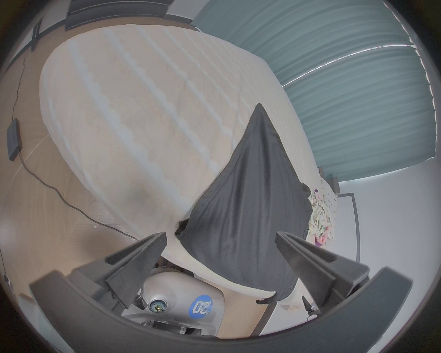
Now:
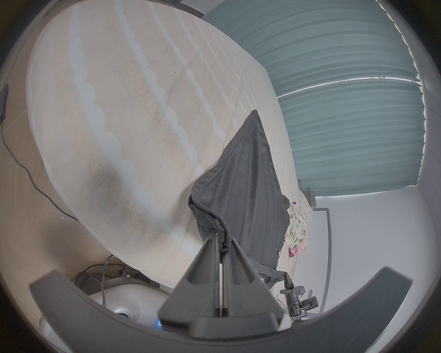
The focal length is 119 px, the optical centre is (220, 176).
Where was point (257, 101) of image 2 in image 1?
[260, 94]
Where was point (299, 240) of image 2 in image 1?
[325, 228]
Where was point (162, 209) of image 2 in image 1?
[185, 198]
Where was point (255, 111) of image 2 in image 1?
[259, 105]
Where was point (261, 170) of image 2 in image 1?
[273, 159]
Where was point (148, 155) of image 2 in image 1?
[170, 156]
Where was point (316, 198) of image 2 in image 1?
[340, 183]
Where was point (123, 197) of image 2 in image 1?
[154, 190]
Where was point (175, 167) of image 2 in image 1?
[192, 164]
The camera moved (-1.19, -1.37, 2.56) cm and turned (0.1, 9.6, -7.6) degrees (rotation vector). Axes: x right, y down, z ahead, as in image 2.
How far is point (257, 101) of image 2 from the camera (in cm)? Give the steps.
Match in image 1: (260, 94)
Lens distortion: too large to triangulate
Estimated depth ≈ 43.0 cm
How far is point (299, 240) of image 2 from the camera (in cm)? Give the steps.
Match in image 1: (325, 228)
Lens distortion: too large to triangulate
Estimated depth ≈ 65.2 cm
